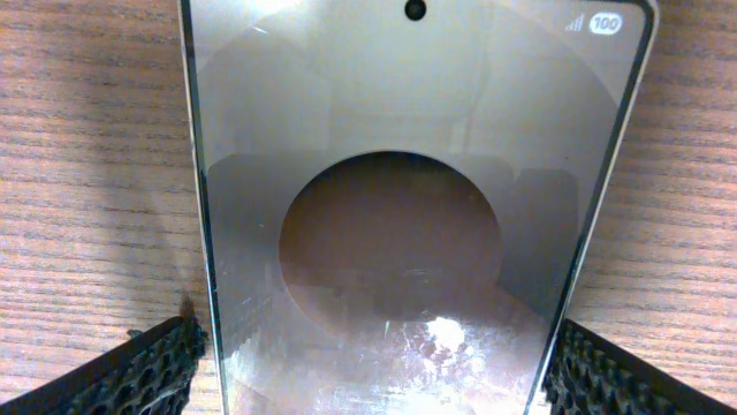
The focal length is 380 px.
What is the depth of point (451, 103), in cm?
6.6
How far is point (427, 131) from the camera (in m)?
0.068
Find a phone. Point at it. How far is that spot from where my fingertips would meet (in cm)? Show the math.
Where the fingertips would meet: pixel (367, 340), depth ≈ 9.5 cm
Phone: pixel (408, 122), depth ≈ 6.8 cm
Ahead = object depth - fingertip depth = 6.8 - 9.5 = -2.7 cm
Right of the fingertips ≈ 0.8 cm
Down from the fingertips ≈ -4.9 cm
Distance = sqrt(ahead^2 + right^2 + down^2) = sqrt((-2.7)^2 + 0.8^2 + (-4.9)^2) = 5.7 cm
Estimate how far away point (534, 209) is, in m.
0.074
